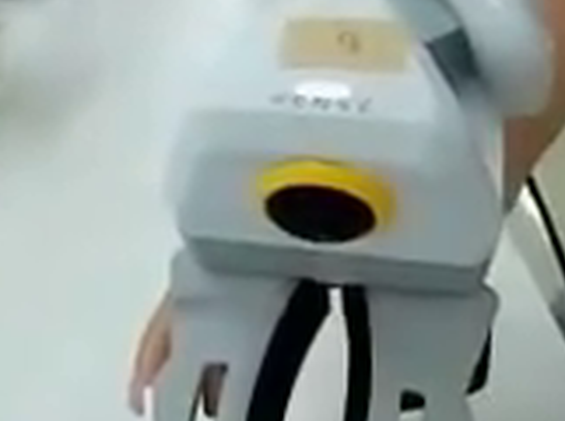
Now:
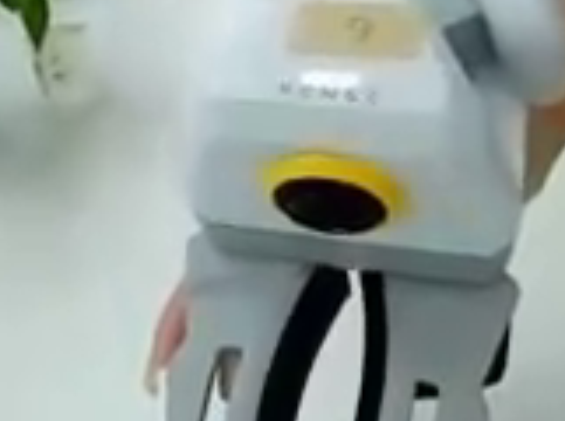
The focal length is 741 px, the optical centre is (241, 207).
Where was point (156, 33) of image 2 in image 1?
[94, 38]
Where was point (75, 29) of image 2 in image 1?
out of view
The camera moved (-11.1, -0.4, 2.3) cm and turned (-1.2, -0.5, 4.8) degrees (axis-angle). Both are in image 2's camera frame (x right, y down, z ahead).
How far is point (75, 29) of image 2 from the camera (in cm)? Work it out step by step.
In image 1: out of view, so can't triangulate
Estimated depth ≈ 77.6 cm
